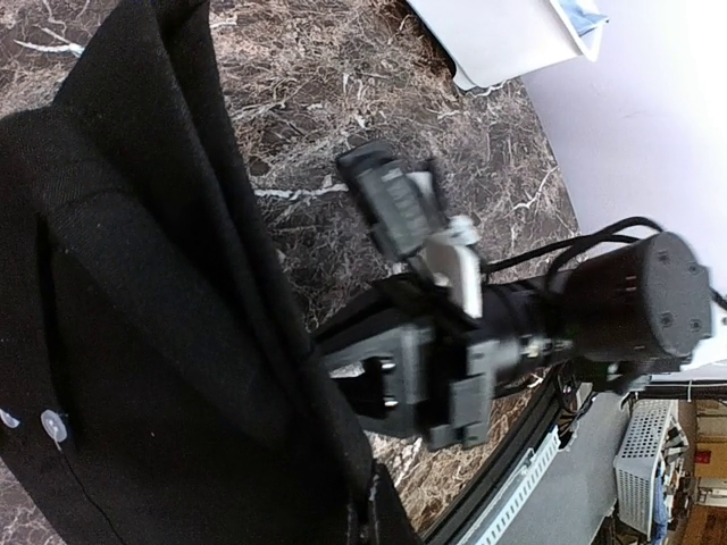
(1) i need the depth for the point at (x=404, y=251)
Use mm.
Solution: 173 millimetres
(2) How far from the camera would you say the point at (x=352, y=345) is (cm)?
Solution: 17.3 centimetres
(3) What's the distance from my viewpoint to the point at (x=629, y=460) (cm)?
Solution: 59.6 centimetres
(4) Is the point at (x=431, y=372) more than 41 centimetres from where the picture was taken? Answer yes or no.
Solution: no
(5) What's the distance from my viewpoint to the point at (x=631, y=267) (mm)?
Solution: 138 millimetres
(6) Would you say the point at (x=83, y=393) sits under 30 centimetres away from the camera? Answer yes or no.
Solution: yes
